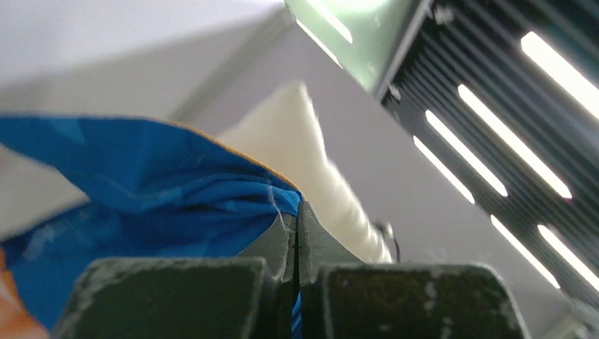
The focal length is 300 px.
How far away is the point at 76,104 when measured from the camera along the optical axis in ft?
1.858

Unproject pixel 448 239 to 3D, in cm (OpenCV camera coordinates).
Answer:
(35.1, 16.7, 72.3)

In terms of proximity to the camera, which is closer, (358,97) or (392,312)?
(392,312)

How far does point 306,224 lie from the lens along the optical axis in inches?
4.26

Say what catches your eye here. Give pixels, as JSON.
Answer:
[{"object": "blue pillowcase", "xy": [155, 191]}]

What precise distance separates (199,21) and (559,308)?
3.317 feet

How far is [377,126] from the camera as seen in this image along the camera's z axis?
782 mm

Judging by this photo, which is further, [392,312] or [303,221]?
[303,221]

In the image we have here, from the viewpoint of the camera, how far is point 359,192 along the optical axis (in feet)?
2.509

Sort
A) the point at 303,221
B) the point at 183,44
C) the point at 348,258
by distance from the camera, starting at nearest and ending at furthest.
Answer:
the point at 348,258 < the point at 303,221 < the point at 183,44

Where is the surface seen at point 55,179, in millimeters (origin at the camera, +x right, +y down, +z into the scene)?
(-548, 21, 668)

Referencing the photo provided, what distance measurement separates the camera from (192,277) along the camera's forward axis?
3.3 centimetres

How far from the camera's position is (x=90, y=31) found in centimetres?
48.4

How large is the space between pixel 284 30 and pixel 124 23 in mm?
440

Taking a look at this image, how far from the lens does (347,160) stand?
77.9 cm

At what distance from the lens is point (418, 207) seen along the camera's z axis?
742 mm

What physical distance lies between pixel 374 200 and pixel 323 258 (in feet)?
2.306

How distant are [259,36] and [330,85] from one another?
23.9cm
